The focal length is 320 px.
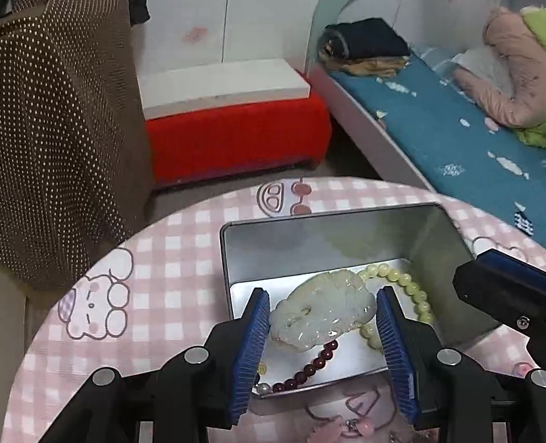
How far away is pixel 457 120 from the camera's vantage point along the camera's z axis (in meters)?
0.999

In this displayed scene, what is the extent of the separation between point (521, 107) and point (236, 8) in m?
1.200

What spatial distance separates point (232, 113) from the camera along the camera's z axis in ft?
3.444

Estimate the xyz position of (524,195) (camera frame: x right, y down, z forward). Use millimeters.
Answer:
(751, -77, 754)

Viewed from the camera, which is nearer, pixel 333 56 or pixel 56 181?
pixel 56 181

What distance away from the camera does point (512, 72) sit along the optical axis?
3.084 ft

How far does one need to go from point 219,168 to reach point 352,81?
0.597 m

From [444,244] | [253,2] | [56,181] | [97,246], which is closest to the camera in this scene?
[444,244]

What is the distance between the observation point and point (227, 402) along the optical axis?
0.227 ft

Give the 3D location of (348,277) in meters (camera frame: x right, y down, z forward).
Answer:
(0.032, 0.024, 0.133)

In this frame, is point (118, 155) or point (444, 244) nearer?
point (444, 244)

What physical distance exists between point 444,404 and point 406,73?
4.752ft

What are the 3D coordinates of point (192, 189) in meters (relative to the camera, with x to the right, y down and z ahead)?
(-0.316, -0.122, 1.225)

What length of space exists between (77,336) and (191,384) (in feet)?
0.580

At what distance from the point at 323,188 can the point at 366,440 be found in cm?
21.4

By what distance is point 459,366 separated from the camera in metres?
0.067

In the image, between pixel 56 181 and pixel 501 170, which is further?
pixel 501 170

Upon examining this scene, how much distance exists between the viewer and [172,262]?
0.237 meters

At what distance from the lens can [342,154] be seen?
4.768ft

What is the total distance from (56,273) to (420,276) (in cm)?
74.1

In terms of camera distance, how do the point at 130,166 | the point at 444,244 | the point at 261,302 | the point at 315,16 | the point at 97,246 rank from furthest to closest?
the point at 315,16
the point at 130,166
the point at 97,246
the point at 444,244
the point at 261,302

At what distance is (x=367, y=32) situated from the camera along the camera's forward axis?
1089 millimetres

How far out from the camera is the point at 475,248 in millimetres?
256
